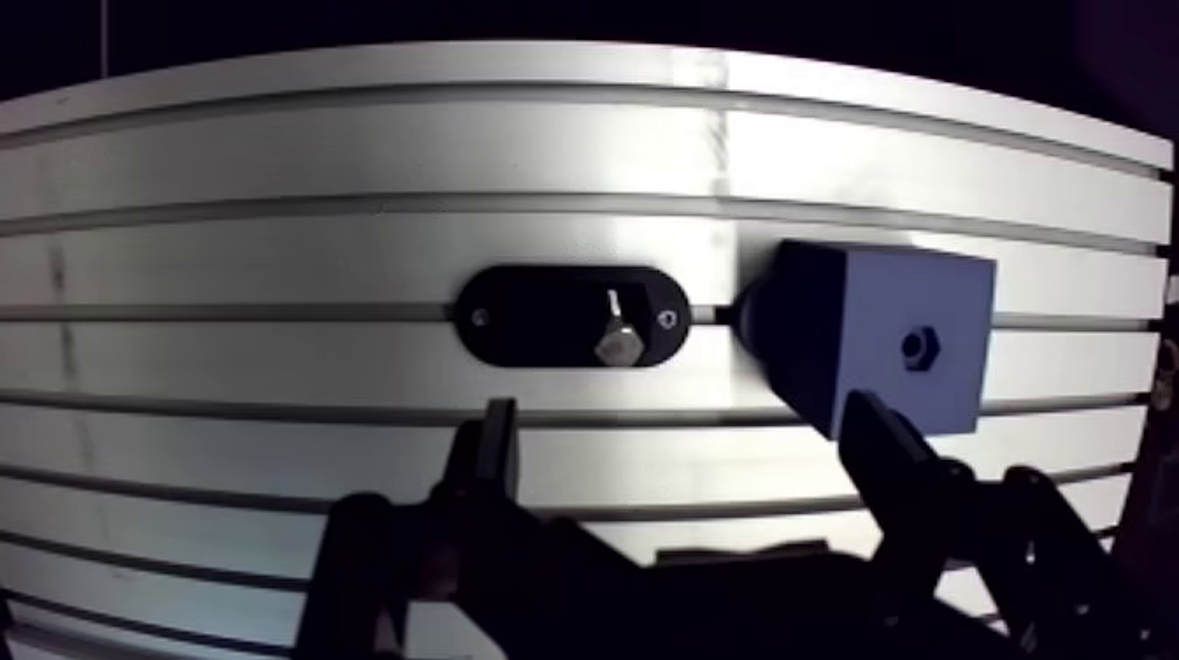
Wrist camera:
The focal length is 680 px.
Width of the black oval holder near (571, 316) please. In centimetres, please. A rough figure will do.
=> Approx. 4 centimetres
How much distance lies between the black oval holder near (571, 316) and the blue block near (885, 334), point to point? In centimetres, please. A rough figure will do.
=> Approx. 13 centimetres
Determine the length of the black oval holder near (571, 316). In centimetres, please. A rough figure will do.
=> Approx. 11 centimetres
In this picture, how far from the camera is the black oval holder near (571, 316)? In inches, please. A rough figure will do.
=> Approx. 11 inches
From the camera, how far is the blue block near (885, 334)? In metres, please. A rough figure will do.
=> Approx. 0.24 metres
